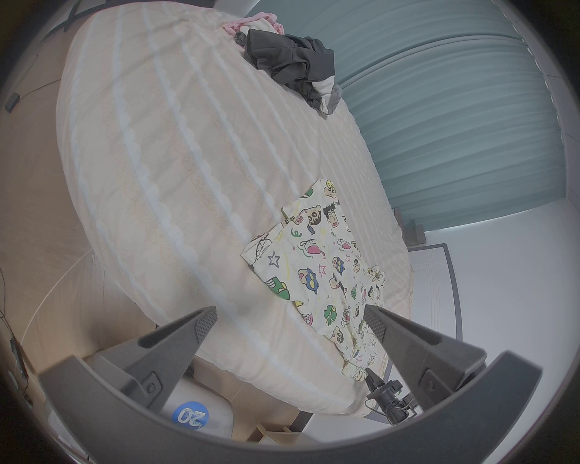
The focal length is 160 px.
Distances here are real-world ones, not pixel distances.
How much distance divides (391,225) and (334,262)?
36.04 inches

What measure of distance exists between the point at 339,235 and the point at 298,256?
18.9 centimetres

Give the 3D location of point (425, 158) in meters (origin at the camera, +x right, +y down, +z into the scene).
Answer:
(1.251, -0.678, 1.062)

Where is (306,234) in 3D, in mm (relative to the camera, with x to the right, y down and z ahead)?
(31, 3, 288)

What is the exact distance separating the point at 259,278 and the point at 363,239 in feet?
1.537

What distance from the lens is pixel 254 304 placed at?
0.208 m

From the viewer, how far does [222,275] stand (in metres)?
0.184

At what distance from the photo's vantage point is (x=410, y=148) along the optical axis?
1097mm

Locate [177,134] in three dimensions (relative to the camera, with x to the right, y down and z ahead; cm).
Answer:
(-15.2, -13.2, 16.2)

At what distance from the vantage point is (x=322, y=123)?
514 mm

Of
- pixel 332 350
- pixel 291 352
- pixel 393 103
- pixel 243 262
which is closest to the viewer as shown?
pixel 243 262

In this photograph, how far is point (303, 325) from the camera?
0.265m

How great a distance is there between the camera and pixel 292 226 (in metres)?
0.271

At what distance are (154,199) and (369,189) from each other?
881 mm

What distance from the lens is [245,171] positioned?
23.7 cm

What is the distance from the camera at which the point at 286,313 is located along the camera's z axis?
9.56 inches

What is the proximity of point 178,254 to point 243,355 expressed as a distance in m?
0.165

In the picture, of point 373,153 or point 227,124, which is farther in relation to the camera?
point 373,153

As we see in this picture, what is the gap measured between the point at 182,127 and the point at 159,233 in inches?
5.96

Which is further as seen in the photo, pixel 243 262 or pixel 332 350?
pixel 332 350

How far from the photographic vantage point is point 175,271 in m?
0.148

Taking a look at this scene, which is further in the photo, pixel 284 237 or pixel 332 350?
pixel 332 350

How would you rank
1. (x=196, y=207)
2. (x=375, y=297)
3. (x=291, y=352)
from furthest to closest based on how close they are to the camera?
(x=375, y=297), (x=291, y=352), (x=196, y=207)
